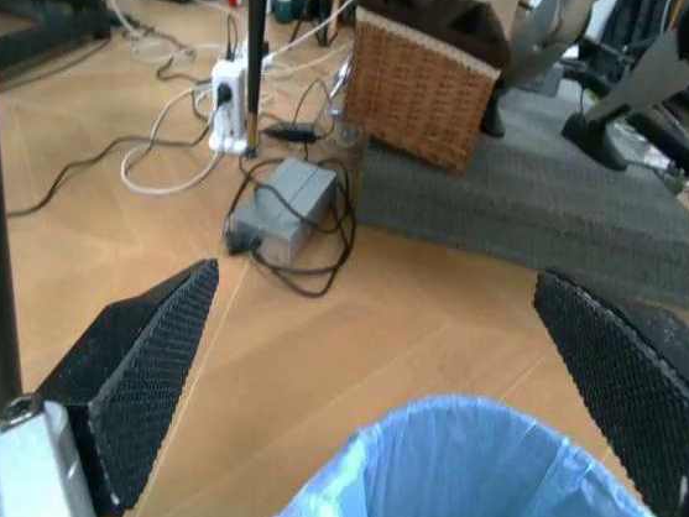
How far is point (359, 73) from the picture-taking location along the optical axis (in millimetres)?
807

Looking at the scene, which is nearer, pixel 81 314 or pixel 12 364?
pixel 12 364

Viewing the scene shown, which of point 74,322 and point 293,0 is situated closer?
point 74,322

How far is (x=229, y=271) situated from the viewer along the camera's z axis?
0.717 meters

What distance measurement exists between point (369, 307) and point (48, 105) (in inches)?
38.79

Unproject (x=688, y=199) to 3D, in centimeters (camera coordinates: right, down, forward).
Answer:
(102.2, -13.0, 116.7)

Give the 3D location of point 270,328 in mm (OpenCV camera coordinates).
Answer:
(-119, 84, 638)

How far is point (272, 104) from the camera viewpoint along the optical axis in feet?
4.094

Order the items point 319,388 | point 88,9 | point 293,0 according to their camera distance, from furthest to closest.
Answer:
point 293,0, point 88,9, point 319,388

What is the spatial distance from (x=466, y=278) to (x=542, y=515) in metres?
0.536

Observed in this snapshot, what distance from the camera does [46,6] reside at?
4.913ft

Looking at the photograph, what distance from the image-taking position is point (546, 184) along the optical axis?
87.6cm

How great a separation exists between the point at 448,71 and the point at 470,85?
4.9 centimetres

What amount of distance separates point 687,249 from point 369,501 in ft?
2.790

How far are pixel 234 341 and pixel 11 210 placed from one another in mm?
513

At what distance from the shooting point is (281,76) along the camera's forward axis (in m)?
1.424

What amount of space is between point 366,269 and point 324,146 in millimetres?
410

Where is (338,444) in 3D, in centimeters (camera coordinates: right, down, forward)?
(-0.8, 18.3, 51.8)

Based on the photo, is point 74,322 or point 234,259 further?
point 234,259

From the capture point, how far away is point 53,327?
0.584 metres

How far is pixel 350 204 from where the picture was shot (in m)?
0.912

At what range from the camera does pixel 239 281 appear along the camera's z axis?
702mm

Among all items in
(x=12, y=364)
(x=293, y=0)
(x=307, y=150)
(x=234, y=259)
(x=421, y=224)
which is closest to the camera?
(x=12, y=364)
